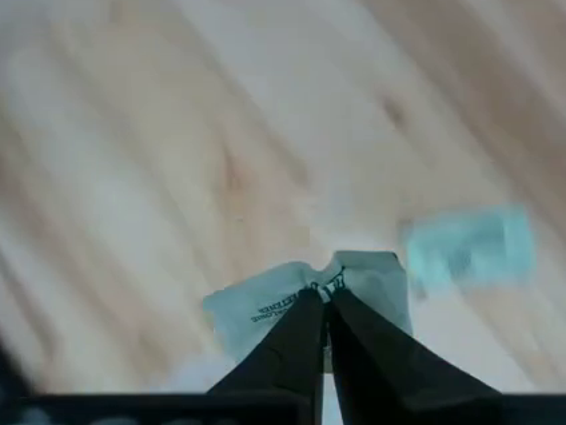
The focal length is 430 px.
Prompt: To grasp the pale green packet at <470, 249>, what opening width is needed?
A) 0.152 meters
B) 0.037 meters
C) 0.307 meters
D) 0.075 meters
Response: B) 0.037 meters

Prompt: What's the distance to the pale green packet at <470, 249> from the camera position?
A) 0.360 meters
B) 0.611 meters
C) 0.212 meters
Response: C) 0.212 meters

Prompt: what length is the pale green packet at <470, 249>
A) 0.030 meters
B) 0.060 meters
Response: B) 0.060 meters

